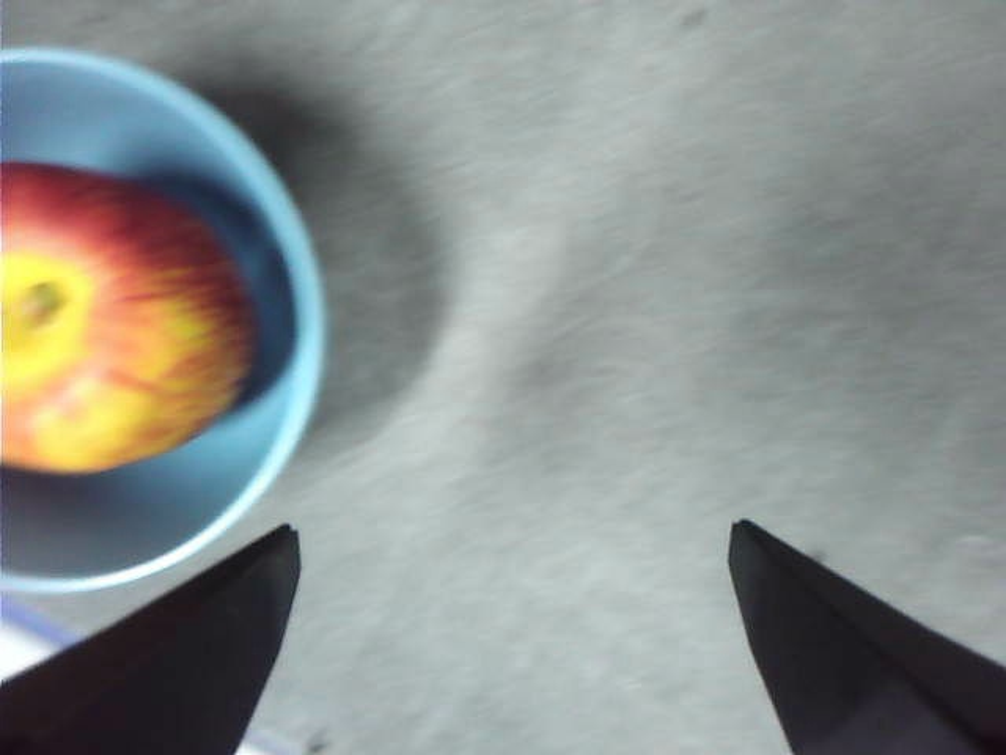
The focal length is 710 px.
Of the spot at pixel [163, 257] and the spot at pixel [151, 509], the spot at pixel [151, 509] is lower.
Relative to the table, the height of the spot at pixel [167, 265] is 5.7 centimetres.
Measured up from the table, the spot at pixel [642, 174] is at 0.0 centimetres.
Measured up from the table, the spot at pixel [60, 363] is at 6.5 centimetres.
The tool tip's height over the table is 9.1 centimetres.
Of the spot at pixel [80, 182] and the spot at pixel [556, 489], the spot at pixel [80, 182] is higher.
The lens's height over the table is 21.3 centimetres.
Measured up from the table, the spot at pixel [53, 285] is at 6.3 centimetres.
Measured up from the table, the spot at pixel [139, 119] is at 3.6 centimetres.
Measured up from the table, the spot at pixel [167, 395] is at 5.7 centimetres.
